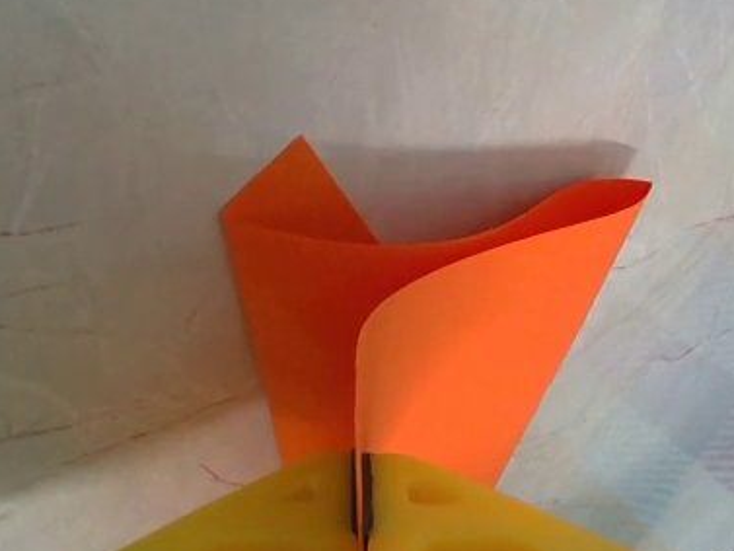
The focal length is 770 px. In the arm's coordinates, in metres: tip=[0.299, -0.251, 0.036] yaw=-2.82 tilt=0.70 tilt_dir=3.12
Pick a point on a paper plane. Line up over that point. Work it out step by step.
Paper plane: pixel (427, 322)
Spot straight below the gripper: (299, 425)
Gap right in the picture ≈ 0.022 m
Gap up in the picture ≈ 0.006 m
Picture right, in the arm's axes = (cos(yaw), sin(yaw)) = (cos(-2.82), sin(-2.82)) = (-0.949, -0.316)
Picture up, in the arm's axes = (-sin(yaw), cos(yaw)) = (0.316, -0.949)
Move = gap right × picture right + gap up × picture up = 0.022 × (-0.949, -0.316) + 0.006 × (0.316, -0.949) = (-0.019, -0.013) m
Target = tip + move = (0.299, -0.251) + (-0.019, -0.013) = (0.280, -0.264) m
Distance to move = √((-0.019)² + (-0.013)²) = 0.023 m
Lined up to begin with (within 0.02 m)? 0.023 ≥ 0.02, so no
